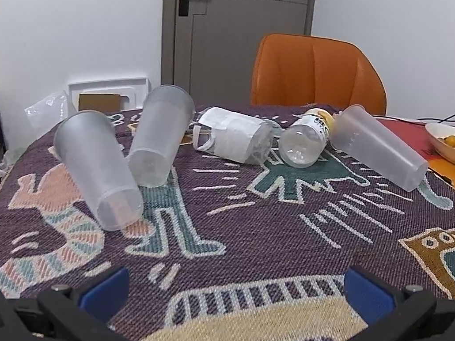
**Question:** Which edge of the image, left or right, should be trimmed inward to remove the bottle @ (302,142) while keeping the frosted cup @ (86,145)? Answer in JSON.
**Answer:** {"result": "right"}

**Question:** Where would you grab the fruit bowl @ (444,129), its right or left side, to pull it in toward the middle of the image? Answer in JSON.
**Answer:** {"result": "left"}

**Question:** In a mirror-image copy of the picture, is the bottle @ (302,142) farther left than the frosted cup? Answer in JSON.
**Answer:** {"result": "yes"}

